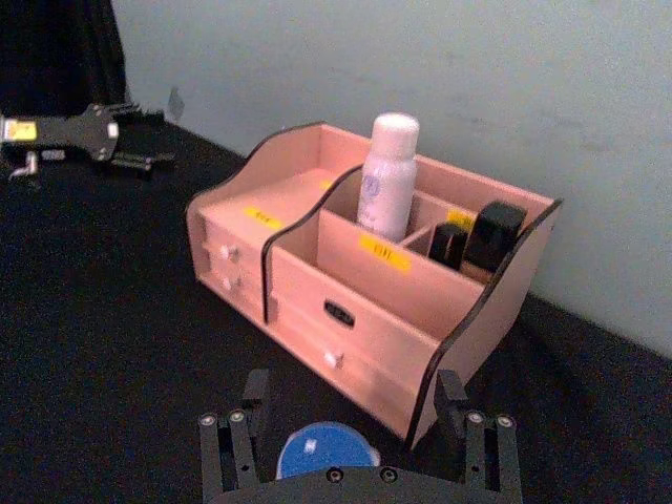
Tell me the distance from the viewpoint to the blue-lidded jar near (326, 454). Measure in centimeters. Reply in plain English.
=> The blue-lidded jar near (326, 454) appears at a camera distance of 22.8cm.
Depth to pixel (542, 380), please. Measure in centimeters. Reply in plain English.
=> Pixel (542, 380) is at a depth of 35.0cm.
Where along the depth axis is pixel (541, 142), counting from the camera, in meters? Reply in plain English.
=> The estimated depth of pixel (541, 142) from the camera is 0.408m.
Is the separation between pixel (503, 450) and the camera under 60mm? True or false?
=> False.
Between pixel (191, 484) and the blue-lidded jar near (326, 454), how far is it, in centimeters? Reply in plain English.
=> Between the blue-lidded jar near (326, 454) and pixel (191, 484), the distance is 10.3cm.
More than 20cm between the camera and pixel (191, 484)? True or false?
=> True.
